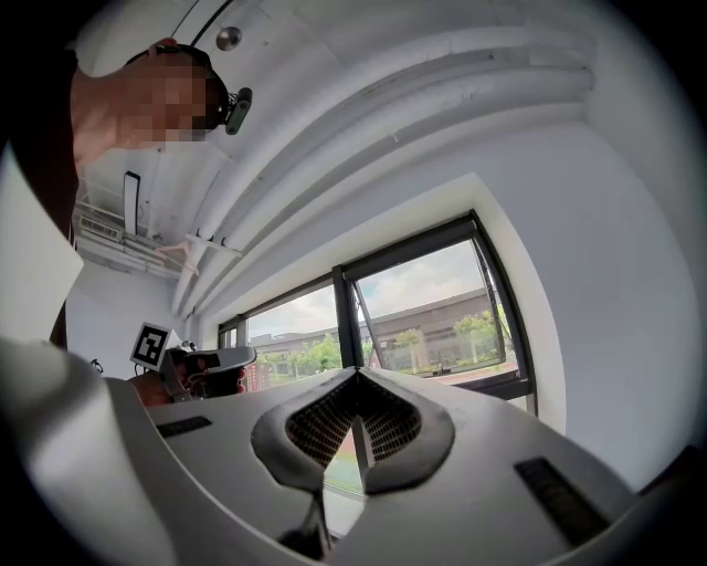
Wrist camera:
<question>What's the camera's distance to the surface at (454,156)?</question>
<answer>59.0 centimeters.</answer>
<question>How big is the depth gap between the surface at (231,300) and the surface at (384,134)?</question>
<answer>About 95.4 centimeters further away.</answer>
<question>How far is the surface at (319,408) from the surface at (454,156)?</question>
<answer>Around 97.1 centimeters.</answer>
